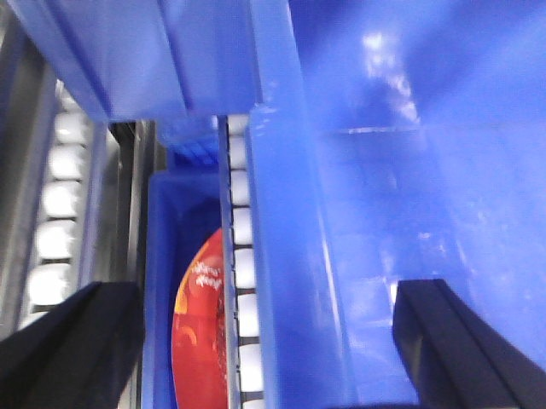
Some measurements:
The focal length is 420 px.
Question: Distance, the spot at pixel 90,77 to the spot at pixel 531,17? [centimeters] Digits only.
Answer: 31.3

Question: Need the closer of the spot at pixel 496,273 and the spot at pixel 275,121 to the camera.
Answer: spot at pixel 275,121

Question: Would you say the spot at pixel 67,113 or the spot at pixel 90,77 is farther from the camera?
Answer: spot at pixel 67,113

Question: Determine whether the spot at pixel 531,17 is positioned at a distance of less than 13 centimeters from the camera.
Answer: No.

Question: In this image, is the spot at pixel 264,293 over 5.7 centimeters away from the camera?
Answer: Yes.

